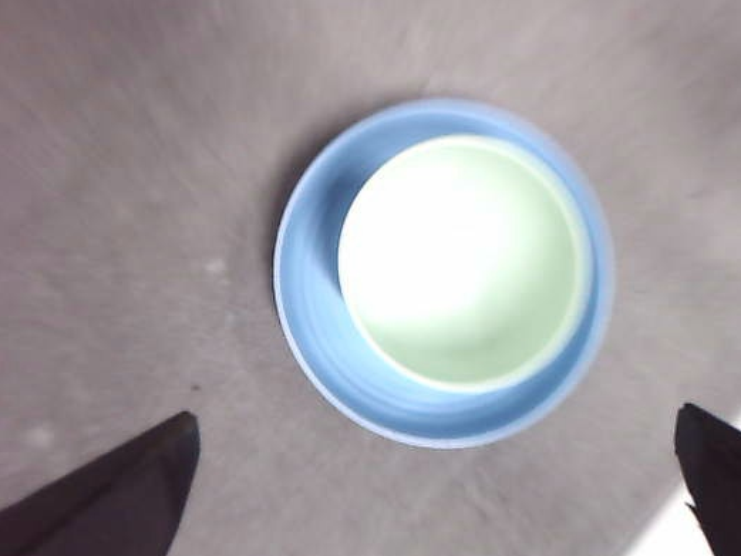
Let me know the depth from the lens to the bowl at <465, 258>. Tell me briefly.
The depth of the bowl at <465, 258> is 39.9 cm.

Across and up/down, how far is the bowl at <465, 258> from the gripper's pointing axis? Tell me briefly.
Go 1.5 cm to the right and 6.1 cm down.

